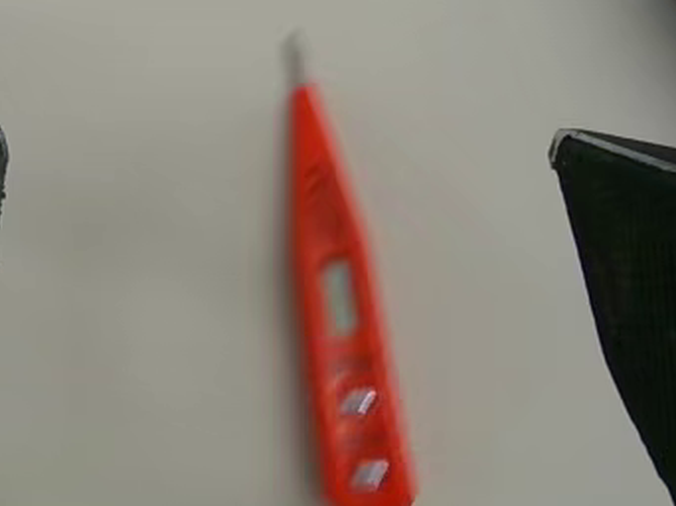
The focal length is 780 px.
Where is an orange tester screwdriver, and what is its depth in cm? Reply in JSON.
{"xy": [366, 467], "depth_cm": 15.5}
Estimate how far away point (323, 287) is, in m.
0.176
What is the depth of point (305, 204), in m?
0.188
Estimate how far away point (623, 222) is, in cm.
8.3
